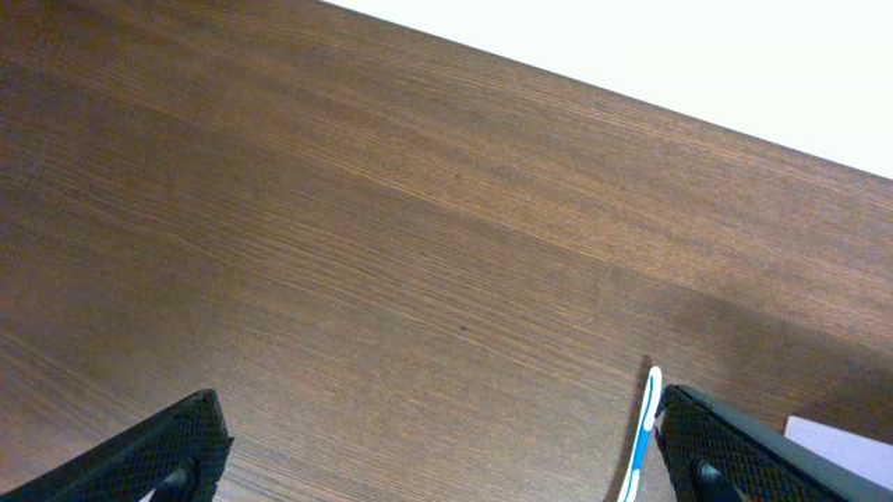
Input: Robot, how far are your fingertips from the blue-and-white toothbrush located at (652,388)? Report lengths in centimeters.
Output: Approximately 32.3 cm.
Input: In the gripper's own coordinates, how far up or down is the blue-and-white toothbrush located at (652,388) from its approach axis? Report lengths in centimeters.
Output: 18.6 cm down.
